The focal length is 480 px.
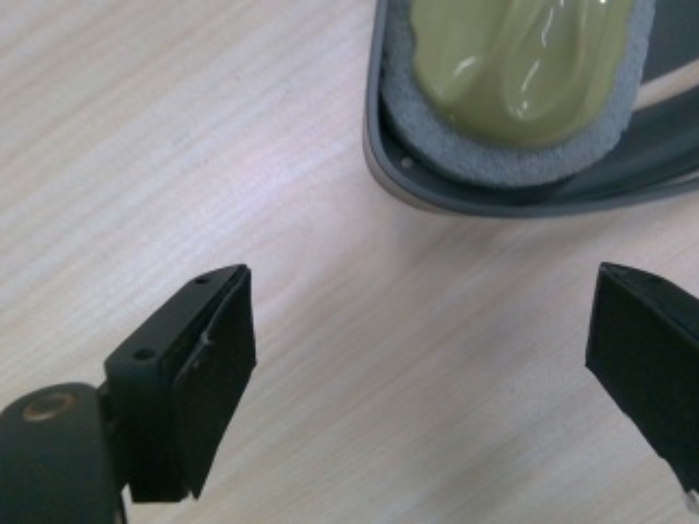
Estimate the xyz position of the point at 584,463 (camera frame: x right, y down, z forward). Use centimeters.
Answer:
(8.9, 7.7, 17.4)

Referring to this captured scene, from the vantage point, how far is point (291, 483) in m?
0.175

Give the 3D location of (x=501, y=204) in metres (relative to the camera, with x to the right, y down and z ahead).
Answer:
(0.049, -0.019, 0.149)

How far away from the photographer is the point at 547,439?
17.3 centimetres

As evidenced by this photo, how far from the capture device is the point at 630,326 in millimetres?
83

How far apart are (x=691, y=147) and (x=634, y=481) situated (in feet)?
0.413

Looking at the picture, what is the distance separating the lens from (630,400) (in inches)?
3.29

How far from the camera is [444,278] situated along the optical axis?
0.167 metres

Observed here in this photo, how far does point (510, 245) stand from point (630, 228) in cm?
4.4

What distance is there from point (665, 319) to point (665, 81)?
0.128 metres

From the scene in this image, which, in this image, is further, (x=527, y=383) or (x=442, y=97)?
(x=527, y=383)

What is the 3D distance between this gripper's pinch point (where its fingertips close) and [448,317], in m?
0.061

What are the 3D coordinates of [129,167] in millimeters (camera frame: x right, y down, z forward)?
(-74, -32, 165)

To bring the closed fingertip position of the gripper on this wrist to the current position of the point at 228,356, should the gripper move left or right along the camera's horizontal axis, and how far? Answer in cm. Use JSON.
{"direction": "left", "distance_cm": 3.8}

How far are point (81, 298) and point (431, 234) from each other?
123mm

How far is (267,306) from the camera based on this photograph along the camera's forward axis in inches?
6.65

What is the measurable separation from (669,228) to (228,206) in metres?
0.158

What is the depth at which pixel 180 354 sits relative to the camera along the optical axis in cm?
7.2

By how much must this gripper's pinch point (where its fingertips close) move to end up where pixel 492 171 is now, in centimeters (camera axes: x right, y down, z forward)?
(2.7, -3.5, 2.6)

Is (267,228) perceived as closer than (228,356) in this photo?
No

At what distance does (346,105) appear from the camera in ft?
0.532

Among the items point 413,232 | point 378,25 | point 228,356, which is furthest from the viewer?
point 413,232

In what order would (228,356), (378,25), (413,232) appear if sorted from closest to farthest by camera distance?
(228,356), (378,25), (413,232)

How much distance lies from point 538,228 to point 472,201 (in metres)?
0.034

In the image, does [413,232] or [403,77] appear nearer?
[403,77]

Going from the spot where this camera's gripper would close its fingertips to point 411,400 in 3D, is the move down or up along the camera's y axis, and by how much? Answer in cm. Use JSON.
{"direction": "down", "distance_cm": 4.3}

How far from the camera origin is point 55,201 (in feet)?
0.544
